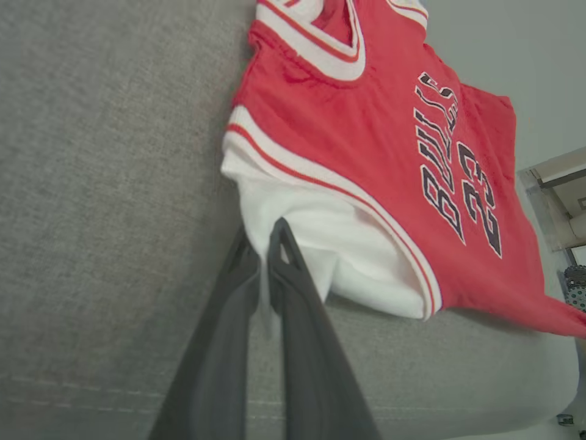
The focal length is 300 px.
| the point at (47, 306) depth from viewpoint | 0.070 m |
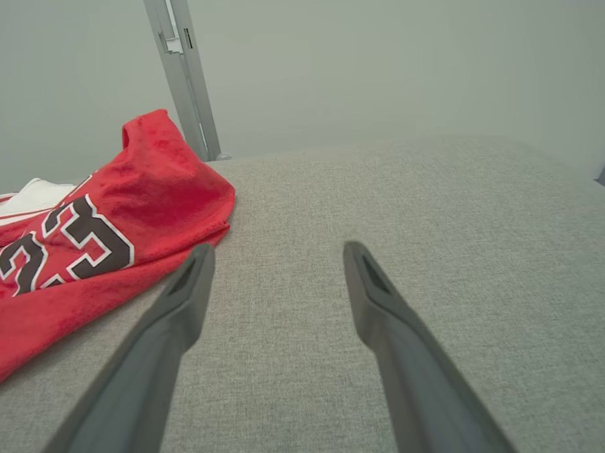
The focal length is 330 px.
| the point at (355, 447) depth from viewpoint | 0.160 m |
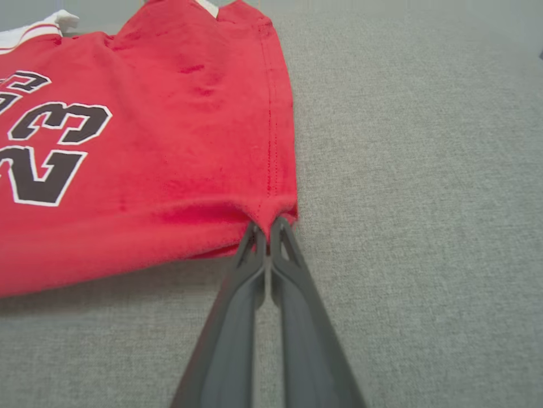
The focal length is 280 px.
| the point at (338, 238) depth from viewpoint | 0.150 m |
